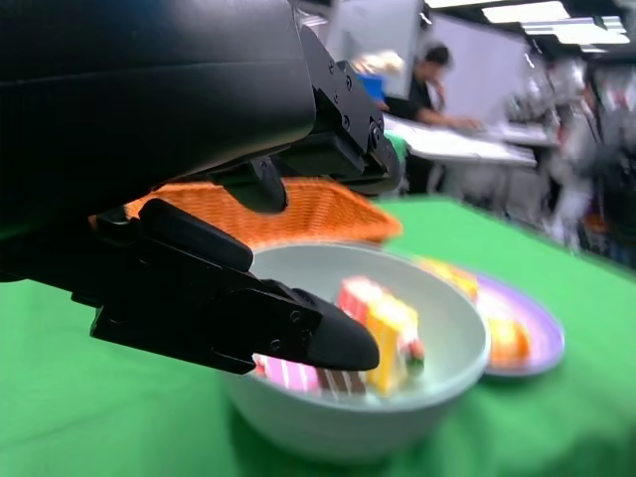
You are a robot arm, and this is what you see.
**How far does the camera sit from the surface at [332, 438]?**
Close to 8.5in.

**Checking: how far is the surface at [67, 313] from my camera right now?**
It's about 14.7in away.

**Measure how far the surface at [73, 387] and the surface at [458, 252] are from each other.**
roughly 21.5in

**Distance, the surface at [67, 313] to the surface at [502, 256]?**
roughly 24.3in

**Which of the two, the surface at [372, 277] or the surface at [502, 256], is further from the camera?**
The surface at [502, 256], it's more distant.

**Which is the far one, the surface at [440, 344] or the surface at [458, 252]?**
The surface at [458, 252].

